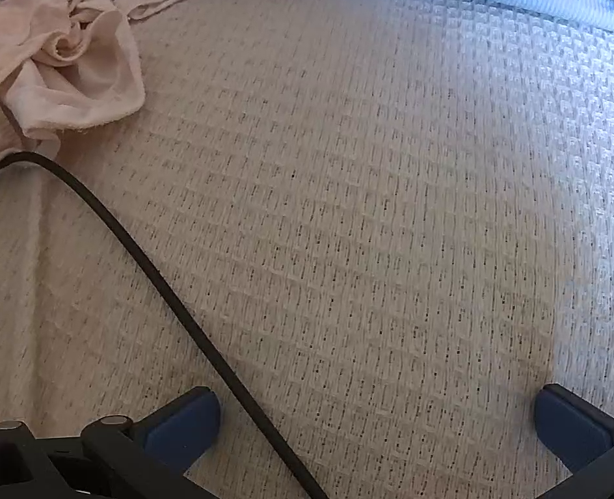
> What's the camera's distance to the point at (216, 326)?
15.4 centimeters
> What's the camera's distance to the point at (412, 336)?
14.3 centimeters
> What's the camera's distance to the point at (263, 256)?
16.3 centimeters
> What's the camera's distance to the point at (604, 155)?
16.4 centimeters
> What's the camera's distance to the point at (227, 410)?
14.2 centimeters
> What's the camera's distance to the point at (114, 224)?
17.5 centimeters
